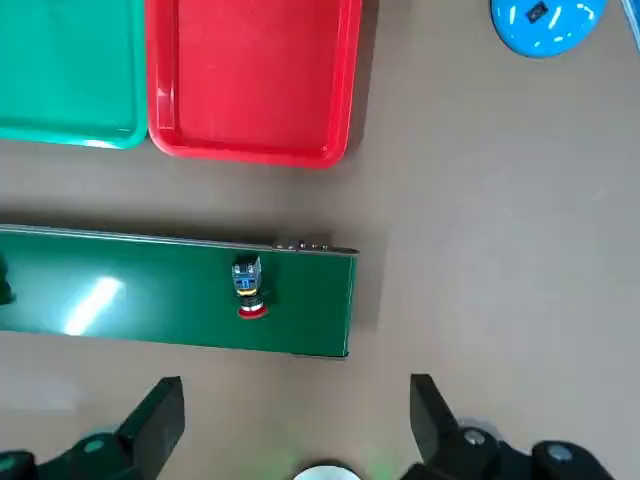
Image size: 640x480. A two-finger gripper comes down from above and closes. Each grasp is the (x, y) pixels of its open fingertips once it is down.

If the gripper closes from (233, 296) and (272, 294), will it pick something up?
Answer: Yes

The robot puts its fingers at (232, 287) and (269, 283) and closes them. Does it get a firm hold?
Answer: Yes

